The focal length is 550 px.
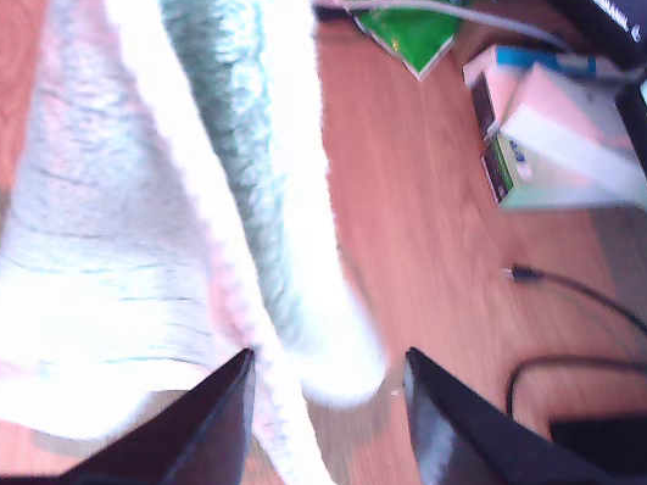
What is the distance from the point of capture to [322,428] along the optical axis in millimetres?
325

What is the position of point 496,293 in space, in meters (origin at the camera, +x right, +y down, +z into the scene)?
(0.124, 0.036, 0.394)

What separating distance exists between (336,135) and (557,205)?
0.183m

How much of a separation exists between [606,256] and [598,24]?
17.3 cm

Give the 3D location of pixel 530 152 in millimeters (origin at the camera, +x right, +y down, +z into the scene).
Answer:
(156, -67, 418)

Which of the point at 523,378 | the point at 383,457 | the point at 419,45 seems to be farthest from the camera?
the point at 419,45

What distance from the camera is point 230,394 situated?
105 millimetres

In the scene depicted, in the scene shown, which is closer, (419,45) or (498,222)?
(498,222)

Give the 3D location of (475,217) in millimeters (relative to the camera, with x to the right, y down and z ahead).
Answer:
(116, -19, 422)

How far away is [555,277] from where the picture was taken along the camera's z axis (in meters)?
0.412

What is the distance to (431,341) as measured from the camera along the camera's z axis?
0.366 m

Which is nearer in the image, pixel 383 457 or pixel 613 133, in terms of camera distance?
pixel 383 457

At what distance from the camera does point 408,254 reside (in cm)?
39.4

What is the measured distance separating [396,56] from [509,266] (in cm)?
20.7

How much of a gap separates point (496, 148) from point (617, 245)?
0.125 meters

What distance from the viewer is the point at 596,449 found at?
349 millimetres

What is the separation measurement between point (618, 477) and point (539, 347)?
89 millimetres

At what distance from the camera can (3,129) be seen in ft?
1.212

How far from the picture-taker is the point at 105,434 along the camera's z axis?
0.960 ft

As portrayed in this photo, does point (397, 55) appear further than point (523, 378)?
Yes

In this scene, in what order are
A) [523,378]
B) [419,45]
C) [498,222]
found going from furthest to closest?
[419,45]
[498,222]
[523,378]

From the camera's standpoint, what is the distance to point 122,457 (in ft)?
0.270

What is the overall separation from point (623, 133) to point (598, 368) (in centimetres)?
17.2
